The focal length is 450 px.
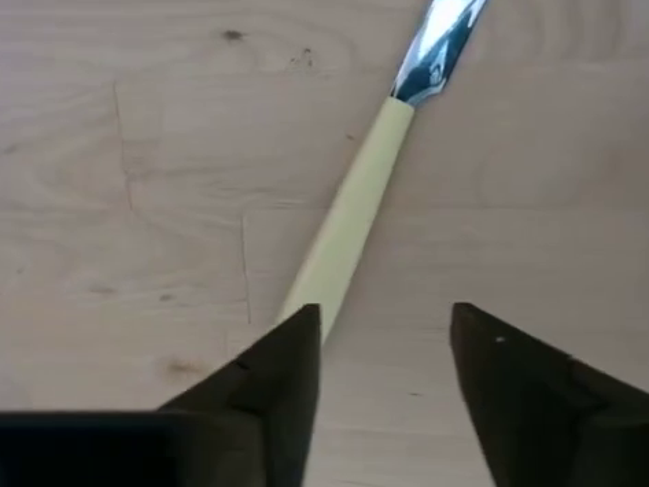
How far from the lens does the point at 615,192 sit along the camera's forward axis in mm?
149

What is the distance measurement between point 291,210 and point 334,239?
1.9 cm

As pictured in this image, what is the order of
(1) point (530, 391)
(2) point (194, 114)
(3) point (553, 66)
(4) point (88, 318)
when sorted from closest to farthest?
(1) point (530, 391), (3) point (553, 66), (2) point (194, 114), (4) point (88, 318)

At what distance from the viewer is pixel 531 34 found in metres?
0.142

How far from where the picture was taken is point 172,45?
161 mm

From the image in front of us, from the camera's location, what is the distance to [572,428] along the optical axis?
0.055m

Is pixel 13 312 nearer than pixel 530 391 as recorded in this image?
No

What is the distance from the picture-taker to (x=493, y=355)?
0.256 ft

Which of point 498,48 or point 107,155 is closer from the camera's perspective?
point 498,48

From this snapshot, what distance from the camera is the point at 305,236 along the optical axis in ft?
0.556

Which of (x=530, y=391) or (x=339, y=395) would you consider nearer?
(x=530, y=391)

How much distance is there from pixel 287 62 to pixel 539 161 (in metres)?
0.094

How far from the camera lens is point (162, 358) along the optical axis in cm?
19.2

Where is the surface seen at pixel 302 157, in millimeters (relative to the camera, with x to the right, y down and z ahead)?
(-8, -31, 163)

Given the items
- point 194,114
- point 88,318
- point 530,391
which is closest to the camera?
point 530,391

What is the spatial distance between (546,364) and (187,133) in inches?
5.68

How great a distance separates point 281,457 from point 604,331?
14.5 centimetres

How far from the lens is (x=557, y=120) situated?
0.480ft

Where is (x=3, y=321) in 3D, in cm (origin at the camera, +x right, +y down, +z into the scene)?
(-14.2, 3.5, 20.0)

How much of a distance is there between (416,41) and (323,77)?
34mm

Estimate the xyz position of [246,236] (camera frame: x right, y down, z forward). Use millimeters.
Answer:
(-30, -3, 173)

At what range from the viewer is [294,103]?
15.9 centimetres
